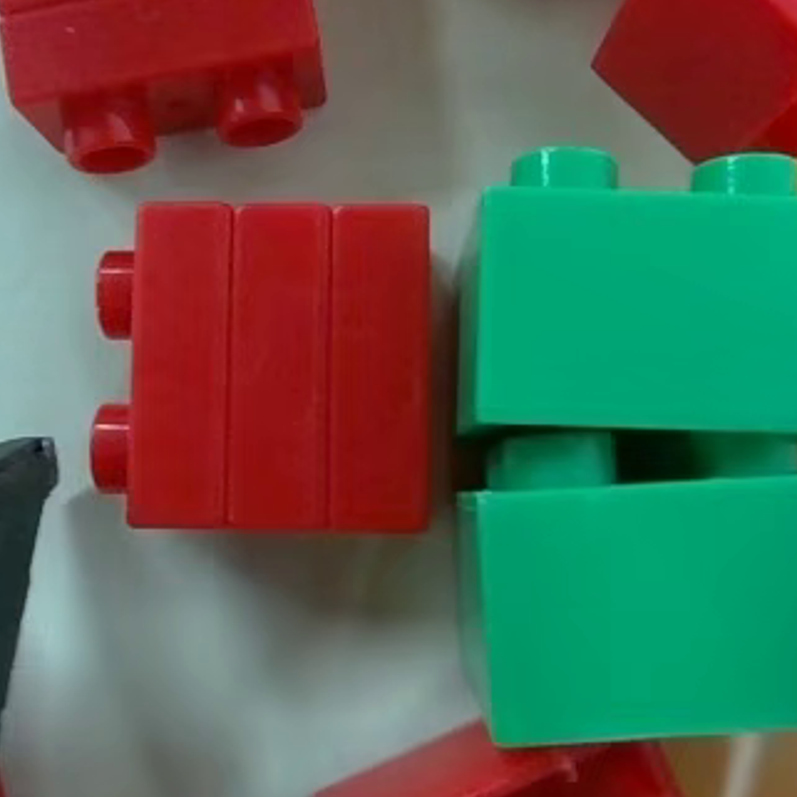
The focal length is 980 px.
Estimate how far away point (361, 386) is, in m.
0.088
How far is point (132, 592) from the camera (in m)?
0.107
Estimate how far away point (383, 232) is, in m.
0.090
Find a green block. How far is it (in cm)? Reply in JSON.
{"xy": [688, 607], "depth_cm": 7.5}
